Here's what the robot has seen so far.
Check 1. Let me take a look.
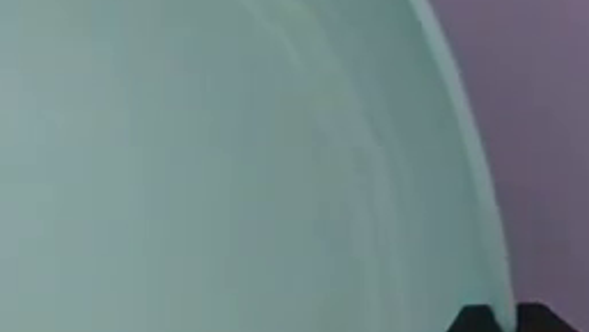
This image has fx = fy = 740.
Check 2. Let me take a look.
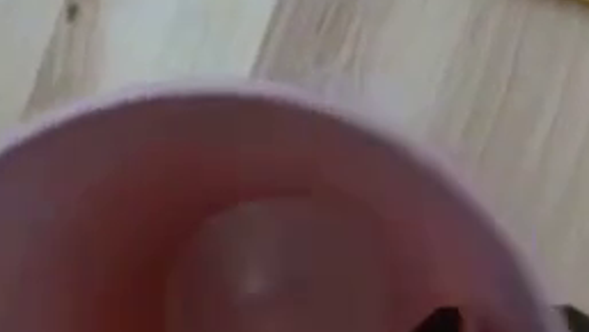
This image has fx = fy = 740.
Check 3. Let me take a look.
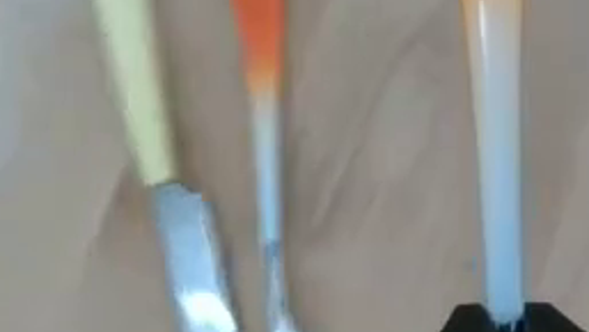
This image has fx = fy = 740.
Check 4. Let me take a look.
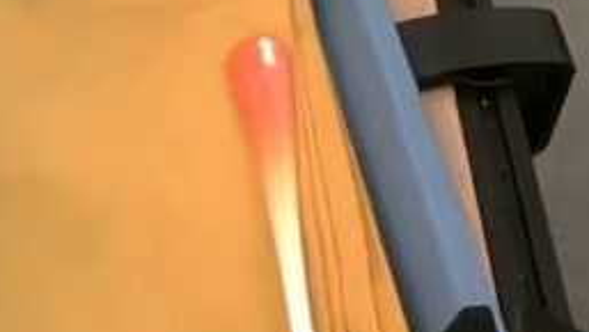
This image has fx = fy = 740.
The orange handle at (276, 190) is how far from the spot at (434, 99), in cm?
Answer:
The 3D distance between the spot at (434, 99) and the orange handle at (276, 190) comes to 6.2 centimeters.
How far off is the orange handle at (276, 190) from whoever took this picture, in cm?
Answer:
The camera depth at the orange handle at (276, 190) is 22.6 centimeters.
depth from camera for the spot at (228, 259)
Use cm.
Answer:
Along the camera's viewing axis, the spot at (228, 259) is 21.9 centimeters out.
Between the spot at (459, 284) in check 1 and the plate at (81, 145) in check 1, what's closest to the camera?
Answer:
Measured from the camera, the closer of the spot at (459, 284) in check 1 and the plate at (81, 145) in check 1 is the spot at (459, 284) in check 1.
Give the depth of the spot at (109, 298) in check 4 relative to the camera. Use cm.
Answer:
Along the camera's viewing axis, the spot at (109, 298) in check 4 is 21.9 centimeters out.
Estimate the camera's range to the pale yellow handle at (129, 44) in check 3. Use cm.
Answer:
The z-distance from the camera to the pale yellow handle at (129, 44) in check 3 is 26.8 centimeters.
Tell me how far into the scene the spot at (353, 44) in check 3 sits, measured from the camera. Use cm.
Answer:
In camera coordinates, the spot at (353, 44) in check 3 has a depth of 24.3 centimeters.
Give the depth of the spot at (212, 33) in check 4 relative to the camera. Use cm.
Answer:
Seen from the camera, the spot at (212, 33) in check 4 lies at a depth of 26.5 centimeters.
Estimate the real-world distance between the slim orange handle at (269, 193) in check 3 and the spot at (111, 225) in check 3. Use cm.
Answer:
As the crow flies, the slim orange handle at (269, 193) in check 3 to the spot at (111, 225) in check 3 is 5.5 centimeters.
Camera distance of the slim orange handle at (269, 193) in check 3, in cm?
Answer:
By my estimate, the slim orange handle at (269, 193) in check 3 is 23.6 centimeters from the camera.
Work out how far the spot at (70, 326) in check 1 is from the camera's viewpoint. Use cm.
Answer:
The z-distance from the camera to the spot at (70, 326) in check 1 is 16.4 centimeters.
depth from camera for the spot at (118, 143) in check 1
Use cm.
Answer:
The distance from the camera to the spot at (118, 143) in check 1 is 15.9 centimeters.
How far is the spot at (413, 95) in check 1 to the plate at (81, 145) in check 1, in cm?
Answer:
The real-world distance between the spot at (413, 95) in check 1 and the plate at (81, 145) in check 1 is approximately 7.5 centimeters.
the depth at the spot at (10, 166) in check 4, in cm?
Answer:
The spot at (10, 166) in check 4 is at a depth of 24.6 centimeters.
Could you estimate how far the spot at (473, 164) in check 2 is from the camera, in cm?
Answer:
The spot at (473, 164) in check 2 has a depth from the camera of 18.4 centimeters.
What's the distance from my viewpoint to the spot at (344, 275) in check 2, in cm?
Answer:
By my estimate, the spot at (344, 275) in check 2 is 15.8 centimeters from the camera.
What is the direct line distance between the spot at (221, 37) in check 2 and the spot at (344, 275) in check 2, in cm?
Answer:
The direct distance between the spot at (221, 37) in check 2 and the spot at (344, 275) in check 2 works out to 6.8 centimeters.
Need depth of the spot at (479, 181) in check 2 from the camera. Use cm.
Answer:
In camera coordinates, the spot at (479, 181) in check 2 has a depth of 18.4 centimeters.
